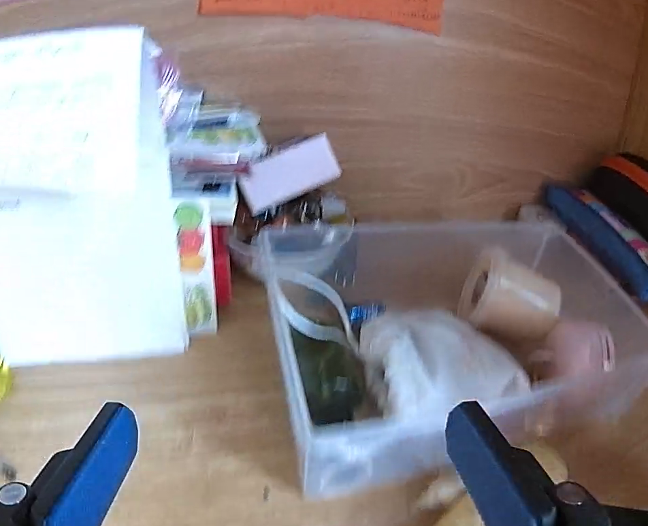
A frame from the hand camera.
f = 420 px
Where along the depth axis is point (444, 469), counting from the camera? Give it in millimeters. 212 millimeters.
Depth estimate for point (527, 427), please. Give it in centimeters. 21.8 centimeters.
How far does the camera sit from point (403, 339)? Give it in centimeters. 22.8 centimeters.
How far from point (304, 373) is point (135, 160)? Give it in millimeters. 141 millimeters.
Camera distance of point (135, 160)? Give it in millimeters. 152 millimeters.
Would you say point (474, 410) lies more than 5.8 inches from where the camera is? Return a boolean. False
